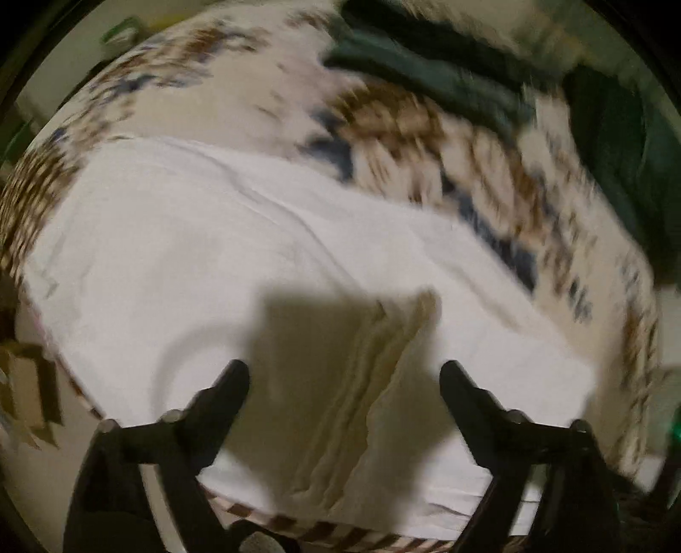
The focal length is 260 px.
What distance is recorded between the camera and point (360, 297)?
0.564 feet

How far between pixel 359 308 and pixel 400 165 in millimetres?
142

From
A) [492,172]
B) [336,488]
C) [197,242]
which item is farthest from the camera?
[492,172]

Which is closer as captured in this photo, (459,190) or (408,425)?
(408,425)

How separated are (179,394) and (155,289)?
71mm

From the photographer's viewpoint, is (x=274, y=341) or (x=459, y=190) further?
(x=459, y=190)

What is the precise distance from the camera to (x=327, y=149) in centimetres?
20.9

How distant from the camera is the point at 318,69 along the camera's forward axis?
24.9 cm

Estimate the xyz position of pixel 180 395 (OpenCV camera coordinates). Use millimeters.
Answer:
(-101, 68, 129)

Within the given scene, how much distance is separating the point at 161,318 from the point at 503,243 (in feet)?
0.953

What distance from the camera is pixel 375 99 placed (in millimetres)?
246

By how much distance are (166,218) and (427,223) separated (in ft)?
0.679

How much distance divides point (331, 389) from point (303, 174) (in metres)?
0.161

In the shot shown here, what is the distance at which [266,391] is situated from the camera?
0.476ft

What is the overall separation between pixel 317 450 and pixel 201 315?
0.366ft

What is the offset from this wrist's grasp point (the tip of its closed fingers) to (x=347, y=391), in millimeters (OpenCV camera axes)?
(3, 30, 23)

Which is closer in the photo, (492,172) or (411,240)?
(411,240)

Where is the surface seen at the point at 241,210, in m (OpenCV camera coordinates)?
(-0.074, -0.055, 0.174)

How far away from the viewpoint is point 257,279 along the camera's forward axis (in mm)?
161

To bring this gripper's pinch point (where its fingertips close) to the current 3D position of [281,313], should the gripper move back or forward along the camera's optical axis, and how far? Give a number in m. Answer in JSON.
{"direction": "forward", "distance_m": 0.029}

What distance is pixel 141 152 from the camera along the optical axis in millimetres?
173

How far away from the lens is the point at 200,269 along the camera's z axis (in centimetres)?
15.4

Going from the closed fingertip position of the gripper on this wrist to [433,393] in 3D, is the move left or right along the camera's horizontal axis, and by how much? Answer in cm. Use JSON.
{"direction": "right", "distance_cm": 6.3}

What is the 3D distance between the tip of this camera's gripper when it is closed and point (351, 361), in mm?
32

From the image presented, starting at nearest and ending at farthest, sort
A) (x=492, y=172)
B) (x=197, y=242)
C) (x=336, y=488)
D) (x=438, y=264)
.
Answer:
1. (x=336, y=488)
2. (x=197, y=242)
3. (x=438, y=264)
4. (x=492, y=172)

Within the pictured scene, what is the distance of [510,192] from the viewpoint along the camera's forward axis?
9.59 inches

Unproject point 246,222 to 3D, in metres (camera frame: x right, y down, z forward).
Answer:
(-0.068, -0.045, 0.172)
